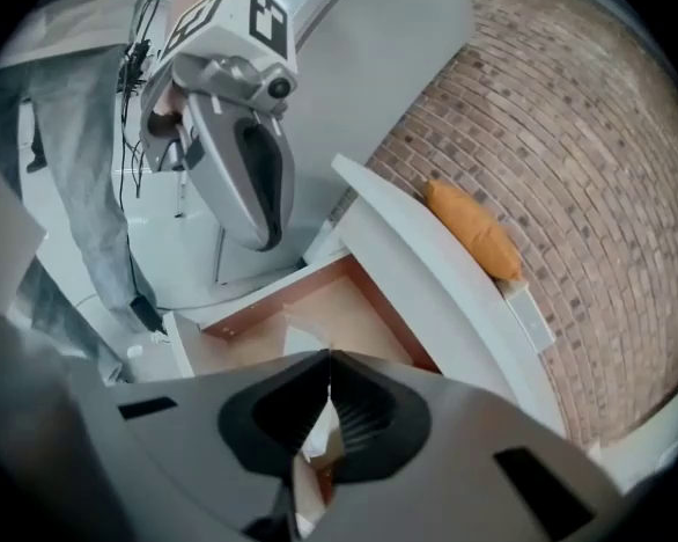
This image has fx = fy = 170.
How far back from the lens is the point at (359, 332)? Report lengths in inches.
13.9 in
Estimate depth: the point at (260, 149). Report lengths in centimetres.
10.8 cm
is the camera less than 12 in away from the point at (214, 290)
no
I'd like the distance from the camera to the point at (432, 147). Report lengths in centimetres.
55.4 cm
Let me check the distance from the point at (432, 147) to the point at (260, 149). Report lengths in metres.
0.731 m
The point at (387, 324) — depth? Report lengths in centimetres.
37.4 cm
